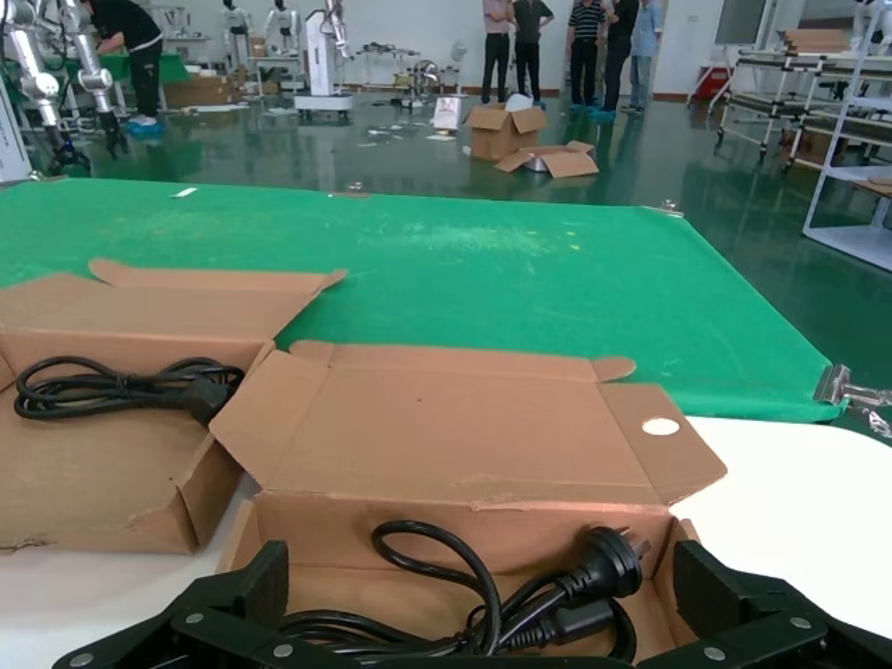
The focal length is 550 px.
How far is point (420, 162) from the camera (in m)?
3.685
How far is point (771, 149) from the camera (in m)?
4.138
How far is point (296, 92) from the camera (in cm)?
526.5
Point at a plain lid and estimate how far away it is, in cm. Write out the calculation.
Location: (450, 425)
Opposite edges: (220, 415), (701, 440)
Size in the image = sqrt((701 - 220)**2 + (440 - 415)**2) = 482 px
Actual size ~ 31.9 cm
Depth = focal length * actual size / size in the image = 550 * 31.9 / 482 = 36.4 cm
